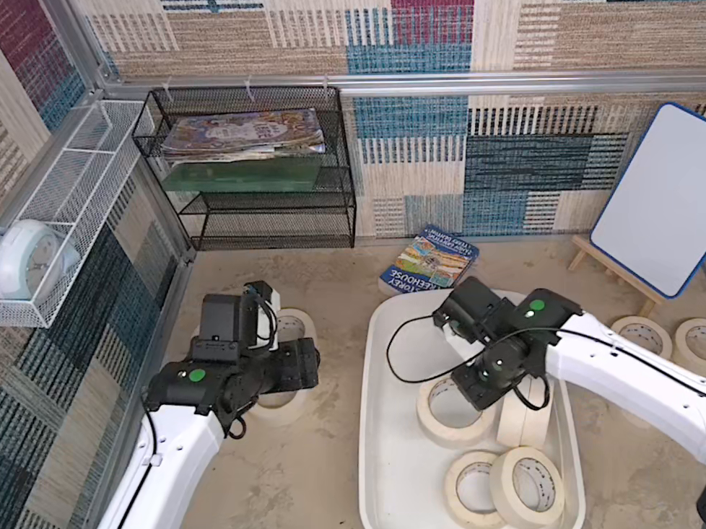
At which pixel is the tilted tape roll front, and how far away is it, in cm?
(527, 489), 87.5 cm
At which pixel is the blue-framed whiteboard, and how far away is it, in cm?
(687, 175), 86.7 cm
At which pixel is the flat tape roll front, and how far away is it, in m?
(473, 519), 0.819 m
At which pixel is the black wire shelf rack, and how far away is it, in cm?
(292, 189), 95.5 cm
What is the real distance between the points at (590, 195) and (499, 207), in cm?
19.9
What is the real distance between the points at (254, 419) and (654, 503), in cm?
67.5
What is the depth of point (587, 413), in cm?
96.9
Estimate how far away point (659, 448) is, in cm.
92.7
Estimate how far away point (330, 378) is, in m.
1.016
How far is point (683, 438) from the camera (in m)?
0.487
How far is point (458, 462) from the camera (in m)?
0.880
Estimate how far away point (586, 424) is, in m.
0.954
